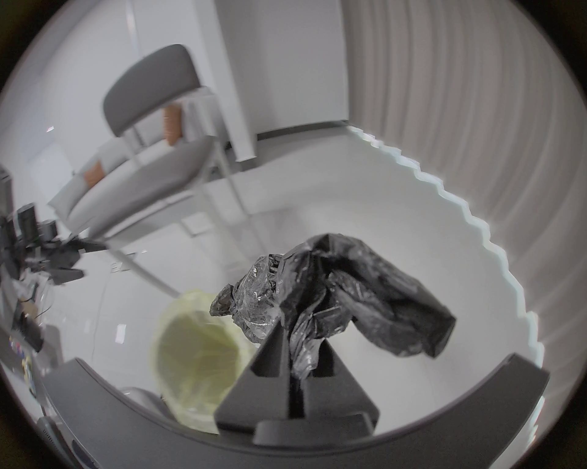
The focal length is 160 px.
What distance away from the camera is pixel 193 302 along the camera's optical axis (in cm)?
28.1

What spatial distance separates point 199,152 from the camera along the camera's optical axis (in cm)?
29.9

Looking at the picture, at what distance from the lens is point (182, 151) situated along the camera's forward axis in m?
0.349

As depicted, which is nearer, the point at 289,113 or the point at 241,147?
the point at 241,147

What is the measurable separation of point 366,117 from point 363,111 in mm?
81

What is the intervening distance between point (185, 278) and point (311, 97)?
1943 millimetres

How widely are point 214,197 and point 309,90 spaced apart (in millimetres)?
1473

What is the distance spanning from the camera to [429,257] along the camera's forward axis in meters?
0.520

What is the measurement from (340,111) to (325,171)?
1173 mm

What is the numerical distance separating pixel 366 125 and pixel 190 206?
5.667 feet

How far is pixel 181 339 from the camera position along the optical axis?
278mm

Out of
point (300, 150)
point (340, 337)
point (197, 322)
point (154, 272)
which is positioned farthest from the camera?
point (300, 150)

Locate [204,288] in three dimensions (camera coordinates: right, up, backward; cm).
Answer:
(-36.0, -21.7, -57.1)

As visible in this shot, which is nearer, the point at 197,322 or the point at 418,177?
the point at 197,322

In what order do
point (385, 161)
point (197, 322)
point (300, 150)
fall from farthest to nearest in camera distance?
point (300, 150), point (385, 161), point (197, 322)

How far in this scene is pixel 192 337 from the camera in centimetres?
29.5

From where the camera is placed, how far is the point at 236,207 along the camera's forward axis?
881mm

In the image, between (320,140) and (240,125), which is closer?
(240,125)

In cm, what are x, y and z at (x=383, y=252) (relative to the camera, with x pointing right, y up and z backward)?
(35.6, -7.0, -57.3)

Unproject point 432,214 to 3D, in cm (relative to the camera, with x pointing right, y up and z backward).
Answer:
(72.8, 10.7, -65.8)

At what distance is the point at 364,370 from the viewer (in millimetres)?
337

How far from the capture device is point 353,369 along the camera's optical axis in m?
0.347

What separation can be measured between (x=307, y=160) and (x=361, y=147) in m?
0.556
